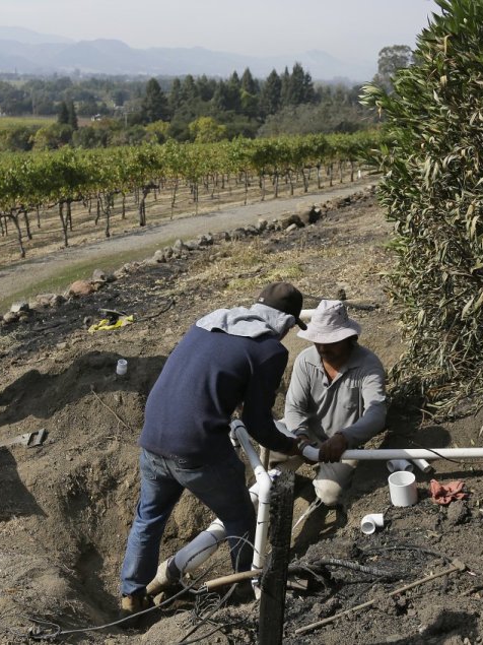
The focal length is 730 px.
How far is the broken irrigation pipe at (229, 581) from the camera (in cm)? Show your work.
Endpoints: (199, 589), (261, 571)
Real size ≈ 30.7 cm
Size in pixels = √((261 − 199)² + (589 − 571)²) = 65 px
Depth = focal length × real size / size in pixels = 730 × 30.7 / 65 = 344.8 cm
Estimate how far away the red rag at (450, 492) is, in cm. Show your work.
Endpoints: (429, 492), (467, 492)
Real size ≈ 22.8 cm
Size in pixels = 467 − 429 = 38 px
Depth = focal length × real size / size in pixels = 730 × 22.8 / 38 = 438.0 cm
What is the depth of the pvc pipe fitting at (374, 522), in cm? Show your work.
Endpoints: (360, 524), (384, 524)
Real size ≈ 14.0 cm
Size in pixels = 384 − 360 = 24 px
Depth = focal length × real size / size in pixels = 730 × 14.0 / 24 = 425.8 cm
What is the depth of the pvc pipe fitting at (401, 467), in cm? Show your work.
Endpoints: (386, 466), (413, 465)
Real size ≈ 17.4 cm
Size in pixels = √((413 − 386)² + (466 − 465)²) = 27 px
Depth = focal length × real size / size in pixels = 730 × 17.4 / 27 = 470.4 cm
